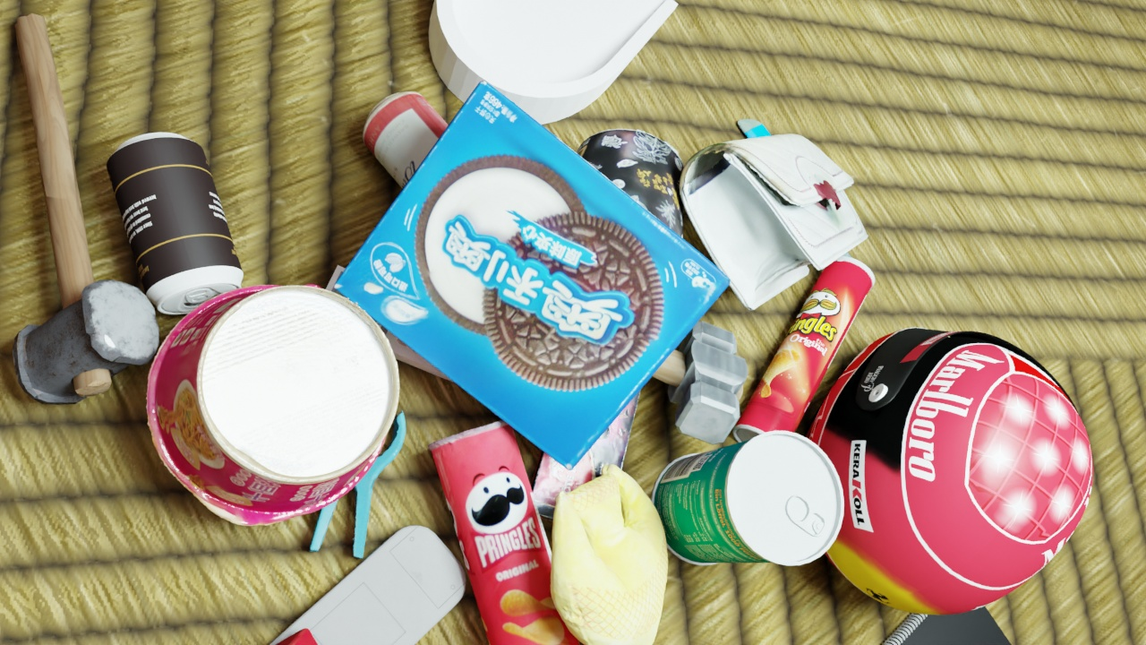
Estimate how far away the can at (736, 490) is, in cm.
68.1
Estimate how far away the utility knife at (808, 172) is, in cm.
86.7
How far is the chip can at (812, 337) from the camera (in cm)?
79.5
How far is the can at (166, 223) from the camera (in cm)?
64.0
